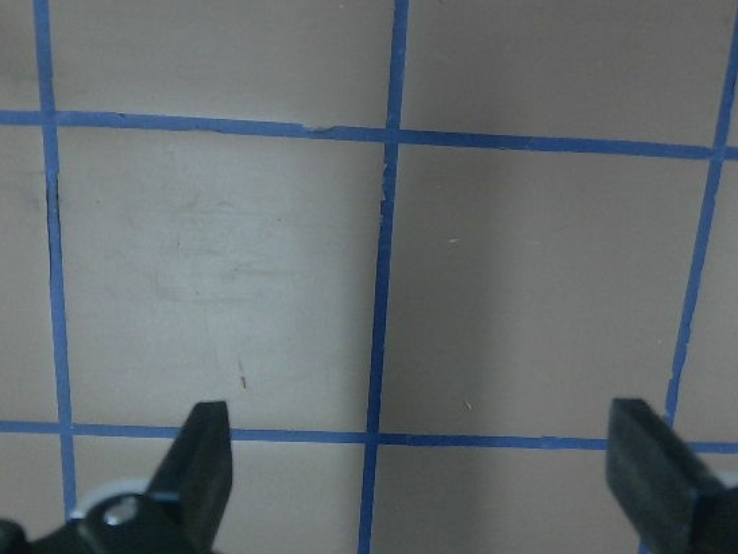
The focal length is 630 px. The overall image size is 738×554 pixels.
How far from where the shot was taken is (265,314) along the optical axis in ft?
1.565

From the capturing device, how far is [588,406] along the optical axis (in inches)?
19.95

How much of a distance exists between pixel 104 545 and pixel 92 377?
432 millimetres

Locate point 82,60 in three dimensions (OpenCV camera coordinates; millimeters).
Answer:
(-194, -147, 424)

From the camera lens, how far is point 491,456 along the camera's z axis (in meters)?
0.516

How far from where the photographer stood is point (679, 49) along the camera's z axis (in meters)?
0.436

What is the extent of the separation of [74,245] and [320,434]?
233 millimetres

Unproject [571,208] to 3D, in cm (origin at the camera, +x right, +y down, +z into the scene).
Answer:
(14.9, -5.0, 46.3)

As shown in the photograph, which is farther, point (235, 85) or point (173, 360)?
point (173, 360)

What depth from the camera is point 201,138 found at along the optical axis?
44.1 cm

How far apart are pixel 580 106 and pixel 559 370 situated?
0.202 metres

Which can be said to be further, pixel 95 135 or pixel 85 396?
pixel 85 396

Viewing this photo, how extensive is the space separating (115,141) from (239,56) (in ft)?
0.346

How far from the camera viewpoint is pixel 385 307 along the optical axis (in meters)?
0.479

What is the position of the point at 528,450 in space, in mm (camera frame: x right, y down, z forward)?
(129, 141, 515)

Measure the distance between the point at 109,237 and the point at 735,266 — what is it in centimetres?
46.9

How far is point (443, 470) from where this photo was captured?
51.7 centimetres

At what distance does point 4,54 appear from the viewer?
1.383 ft

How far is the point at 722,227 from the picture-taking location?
471mm

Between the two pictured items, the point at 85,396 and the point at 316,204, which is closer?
the point at 316,204

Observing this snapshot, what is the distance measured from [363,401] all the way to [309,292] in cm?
9.9
